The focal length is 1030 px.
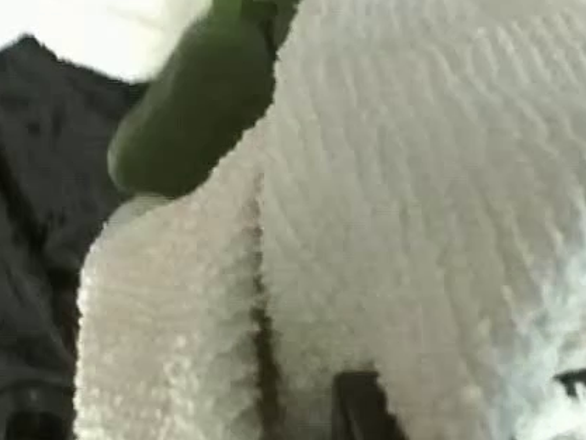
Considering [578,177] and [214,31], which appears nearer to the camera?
[578,177]

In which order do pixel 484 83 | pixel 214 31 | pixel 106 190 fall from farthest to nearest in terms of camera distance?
pixel 106 190, pixel 214 31, pixel 484 83

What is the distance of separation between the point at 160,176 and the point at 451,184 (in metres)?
0.211

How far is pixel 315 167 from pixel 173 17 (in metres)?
0.187

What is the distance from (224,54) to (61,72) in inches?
4.08

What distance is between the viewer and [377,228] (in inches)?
6.45

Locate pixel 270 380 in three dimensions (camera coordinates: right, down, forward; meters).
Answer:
(-0.004, 0.027, 0.170)

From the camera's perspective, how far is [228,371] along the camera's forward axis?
166 millimetres

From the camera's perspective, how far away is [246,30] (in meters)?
0.334

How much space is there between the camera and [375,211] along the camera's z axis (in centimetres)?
16.5

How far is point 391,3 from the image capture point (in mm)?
189

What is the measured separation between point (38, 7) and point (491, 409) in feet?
0.859

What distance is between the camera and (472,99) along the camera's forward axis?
173 millimetres

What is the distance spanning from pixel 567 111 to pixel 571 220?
0.022 metres

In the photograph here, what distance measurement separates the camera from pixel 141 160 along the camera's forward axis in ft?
1.185

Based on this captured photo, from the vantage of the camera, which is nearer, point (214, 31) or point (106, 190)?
point (214, 31)

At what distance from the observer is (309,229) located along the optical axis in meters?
0.170

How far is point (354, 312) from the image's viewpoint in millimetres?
162

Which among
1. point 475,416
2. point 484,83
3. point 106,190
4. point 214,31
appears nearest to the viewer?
point 475,416

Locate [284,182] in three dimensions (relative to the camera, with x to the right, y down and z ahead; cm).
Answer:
(-0.2, -0.6, 17.4)

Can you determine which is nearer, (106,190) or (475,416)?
(475,416)

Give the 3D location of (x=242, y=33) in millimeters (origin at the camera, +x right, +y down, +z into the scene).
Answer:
(-17, -59, 334)

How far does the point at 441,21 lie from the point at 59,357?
0.325 meters
